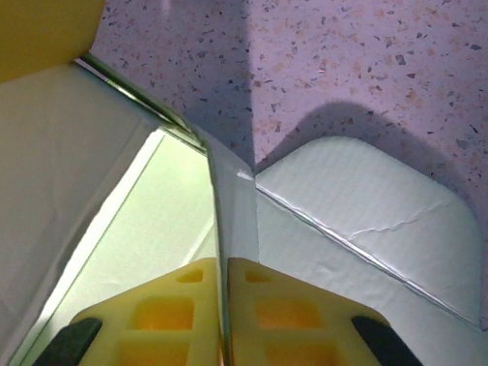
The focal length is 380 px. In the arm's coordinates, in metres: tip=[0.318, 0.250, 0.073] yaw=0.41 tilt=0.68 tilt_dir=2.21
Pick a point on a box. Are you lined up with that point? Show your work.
Box: pixel (372, 221)
Spot straight below the gripper: (249, 255)
Gap right in the picture ≈ 0.048 m
Gap up in the picture ≈ 0.012 m
Picture right, in the arm's axes = (cos(yaw), sin(yaw)) = (cos(0.41), sin(0.41)) = (0.917, 0.399)
Picture up, in the arm's axes = (-sin(yaw), cos(yaw)) = (-0.399, 0.917)
Move = gap right · picture right + gap up · picture up = 0.048 · (0.917, 0.399) + 0.012 · (-0.399, 0.917) = (0.039, 0.030) m
Target = tip + move = (0.318, 0.250) + (0.039, 0.030) = (0.357, 0.280) m
Distance to move = √(0.039² + 0.030²) = 0.049 m
Lined up (within 0.02 m)? 0.049 ≥ 0.02, so no
